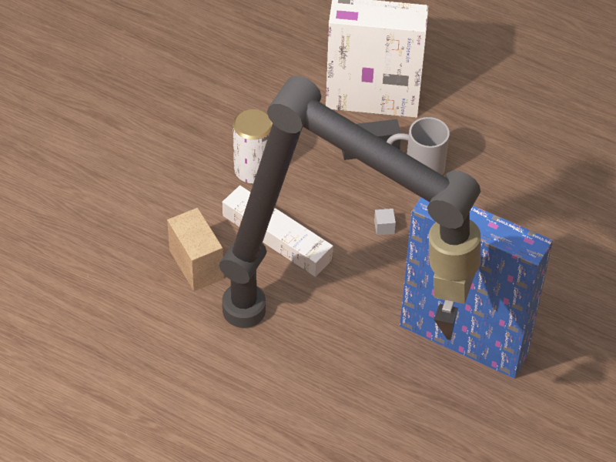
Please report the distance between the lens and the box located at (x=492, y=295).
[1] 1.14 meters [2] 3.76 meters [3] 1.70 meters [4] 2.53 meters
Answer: 4
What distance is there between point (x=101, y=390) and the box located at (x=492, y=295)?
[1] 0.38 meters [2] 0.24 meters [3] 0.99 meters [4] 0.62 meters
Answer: 4
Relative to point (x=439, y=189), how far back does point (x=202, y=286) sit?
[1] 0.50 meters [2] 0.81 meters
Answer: 1
